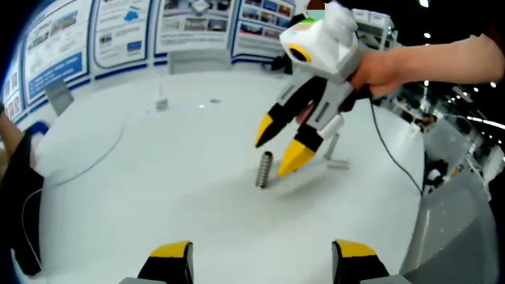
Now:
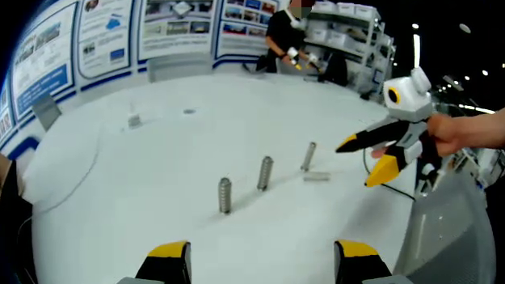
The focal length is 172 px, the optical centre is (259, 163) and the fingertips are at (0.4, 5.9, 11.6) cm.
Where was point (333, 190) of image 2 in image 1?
[352, 178]
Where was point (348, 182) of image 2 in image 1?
[367, 171]
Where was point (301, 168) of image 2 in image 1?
[324, 157]
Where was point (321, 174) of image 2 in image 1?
[343, 162]
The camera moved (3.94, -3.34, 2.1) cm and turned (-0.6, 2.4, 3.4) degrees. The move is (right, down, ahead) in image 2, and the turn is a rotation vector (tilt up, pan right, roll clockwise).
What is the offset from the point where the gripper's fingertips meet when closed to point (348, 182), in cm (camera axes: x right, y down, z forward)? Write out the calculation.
In image 1: (367, 171)
Lens distortion: too large to triangulate
Depth by eye ~ 30.6 cm
Right of the camera ~ 17.6 cm
Down from the camera ~ 3.8 cm
From the fingertips = (right, down, depth) - fingertips = (17.6, 3.8, 30.6) - (0.4, 5.9, 11.6) = (17.2, -2.1, 19.0) cm
Is that point where the fingertips would close? no
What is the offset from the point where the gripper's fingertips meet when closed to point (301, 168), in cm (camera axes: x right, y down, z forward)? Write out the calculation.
In image 1: (324, 157)
Lens distortion: too large to triangulate
Depth by eye ~ 31.8 cm
Right of the camera ~ 8.0 cm
Down from the camera ~ 1.0 cm
From the fingertips = (right, down, depth) - fingertips = (8.0, 1.0, 31.8) - (0.4, 5.9, 11.6) = (7.6, -4.9, 20.2) cm
Is that point where the fingertips would close? no
